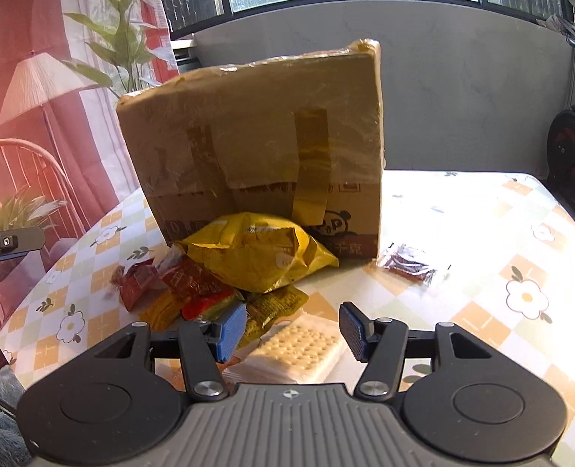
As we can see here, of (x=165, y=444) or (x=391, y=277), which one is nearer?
(x=165, y=444)

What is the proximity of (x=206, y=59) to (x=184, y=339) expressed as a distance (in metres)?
1.620

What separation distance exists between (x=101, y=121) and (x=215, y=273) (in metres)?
0.573

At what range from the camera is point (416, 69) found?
113.0 cm

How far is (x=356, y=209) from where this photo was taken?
267 mm

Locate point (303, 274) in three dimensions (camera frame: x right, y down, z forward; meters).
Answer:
(0.016, 0.041, 0.280)

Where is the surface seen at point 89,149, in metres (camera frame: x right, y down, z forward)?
(-0.465, -0.200, 0.520)

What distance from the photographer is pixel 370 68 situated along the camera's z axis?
0.187 metres

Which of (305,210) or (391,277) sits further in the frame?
(391,277)

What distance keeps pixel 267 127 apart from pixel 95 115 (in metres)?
0.557

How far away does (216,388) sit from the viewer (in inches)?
2.22

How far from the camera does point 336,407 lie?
50 millimetres

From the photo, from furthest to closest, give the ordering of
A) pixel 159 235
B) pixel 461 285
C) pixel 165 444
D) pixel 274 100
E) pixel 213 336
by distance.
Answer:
pixel 159 235 > pixel 461 285 > pixel 274 100 > pixel 213 336 > pixel 165 444

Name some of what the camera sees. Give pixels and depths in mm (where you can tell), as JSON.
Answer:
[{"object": "big yellow bag", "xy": [255, 253], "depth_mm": 222}, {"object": "clear-wrapped cracker pack", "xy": [297, 351]}]

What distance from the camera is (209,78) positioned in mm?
214

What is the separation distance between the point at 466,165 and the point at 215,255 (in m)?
1.637

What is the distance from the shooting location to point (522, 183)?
0.380m

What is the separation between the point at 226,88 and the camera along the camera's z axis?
0.217 metres
